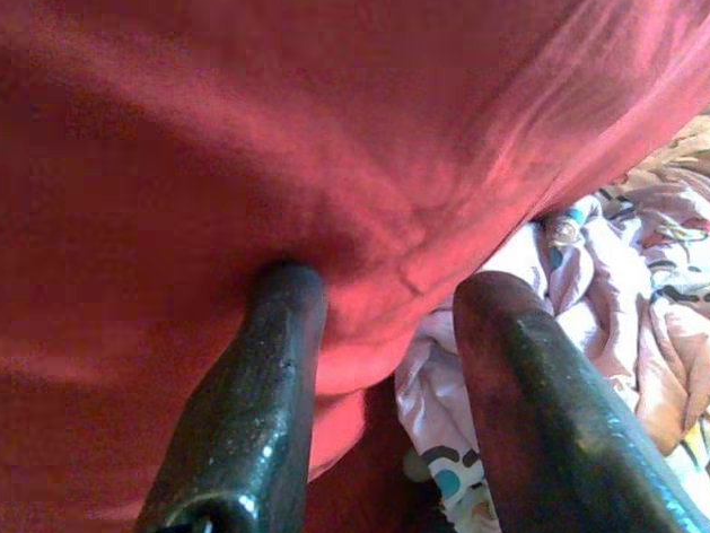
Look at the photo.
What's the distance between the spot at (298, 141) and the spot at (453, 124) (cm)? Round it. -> 3 cm
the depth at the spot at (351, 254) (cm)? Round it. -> 11 cm
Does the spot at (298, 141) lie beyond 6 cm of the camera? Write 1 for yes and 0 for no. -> 1
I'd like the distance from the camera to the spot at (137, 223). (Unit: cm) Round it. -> 8 cm
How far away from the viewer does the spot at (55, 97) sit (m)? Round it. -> 0.06 m
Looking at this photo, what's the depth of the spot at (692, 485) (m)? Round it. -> 0.30 m
